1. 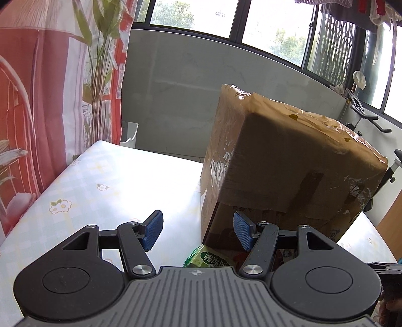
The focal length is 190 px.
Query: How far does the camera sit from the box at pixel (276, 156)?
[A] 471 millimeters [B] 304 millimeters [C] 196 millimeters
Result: C
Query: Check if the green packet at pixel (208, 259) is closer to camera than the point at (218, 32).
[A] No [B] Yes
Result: B
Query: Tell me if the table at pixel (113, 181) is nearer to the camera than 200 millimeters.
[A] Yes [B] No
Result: B
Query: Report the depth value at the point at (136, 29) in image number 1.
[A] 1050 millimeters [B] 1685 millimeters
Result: A
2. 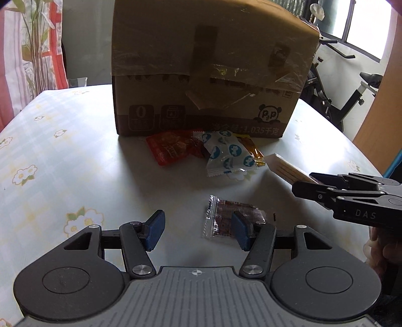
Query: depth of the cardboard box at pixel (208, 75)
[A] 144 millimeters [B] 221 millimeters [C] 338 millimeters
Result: B
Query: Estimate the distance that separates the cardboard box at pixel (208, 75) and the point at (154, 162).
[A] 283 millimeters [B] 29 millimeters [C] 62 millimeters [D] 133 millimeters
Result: D
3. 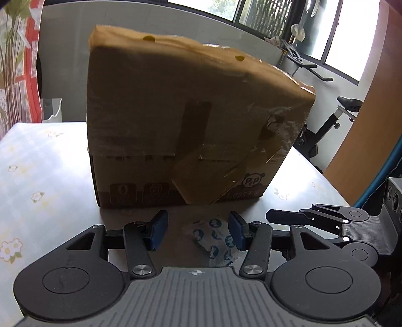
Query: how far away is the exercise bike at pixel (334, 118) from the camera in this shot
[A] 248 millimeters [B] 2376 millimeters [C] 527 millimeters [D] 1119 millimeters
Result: D
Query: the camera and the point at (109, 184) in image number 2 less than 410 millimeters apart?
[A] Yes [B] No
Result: A
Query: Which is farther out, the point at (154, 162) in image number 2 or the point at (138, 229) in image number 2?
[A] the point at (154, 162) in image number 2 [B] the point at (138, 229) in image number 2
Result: A
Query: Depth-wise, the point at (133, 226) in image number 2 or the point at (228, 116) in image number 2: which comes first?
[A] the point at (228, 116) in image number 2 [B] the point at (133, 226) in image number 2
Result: B
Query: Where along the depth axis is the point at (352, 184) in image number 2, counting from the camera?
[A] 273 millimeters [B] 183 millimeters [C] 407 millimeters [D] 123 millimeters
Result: B
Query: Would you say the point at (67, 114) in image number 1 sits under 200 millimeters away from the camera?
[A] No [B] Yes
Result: A
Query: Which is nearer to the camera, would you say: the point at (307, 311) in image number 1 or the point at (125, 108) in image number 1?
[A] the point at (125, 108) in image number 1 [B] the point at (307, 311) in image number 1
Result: B
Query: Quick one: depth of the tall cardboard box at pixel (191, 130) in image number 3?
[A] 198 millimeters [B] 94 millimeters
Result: A
